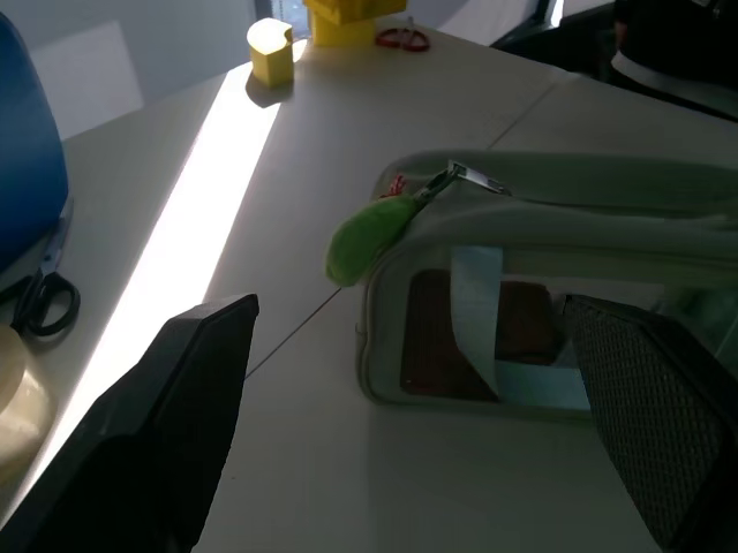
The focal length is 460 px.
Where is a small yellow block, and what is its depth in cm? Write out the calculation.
Location: (272, 68)
Endpoints: (250, 53), (292, 51)
Apparent size = √((292 - 250)² + (53 - 51)²) = 42 px
Real size ≈ 5.9 cm
Depth = focal length × real size / apparent size = 460 × 5.9 / 42 = 64.6 cm
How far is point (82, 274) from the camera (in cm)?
41.3
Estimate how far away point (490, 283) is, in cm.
22.2
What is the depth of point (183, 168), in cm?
52.7
